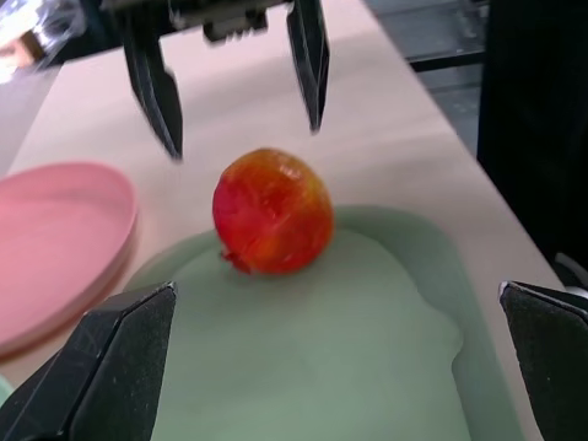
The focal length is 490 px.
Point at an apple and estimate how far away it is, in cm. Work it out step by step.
Location: (274, 210)
Edge pixels: (273, 149), (273, 274)
Apparent size = 274 - 149 = 125 px
Real size: about 6.7 cm
Distance from the camera = focal length * real size / apparent size = 490 * 6.7 / 125 = 26.3 cm
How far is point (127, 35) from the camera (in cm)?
21.5
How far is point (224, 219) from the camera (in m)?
0.26
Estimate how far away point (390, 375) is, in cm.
22.2
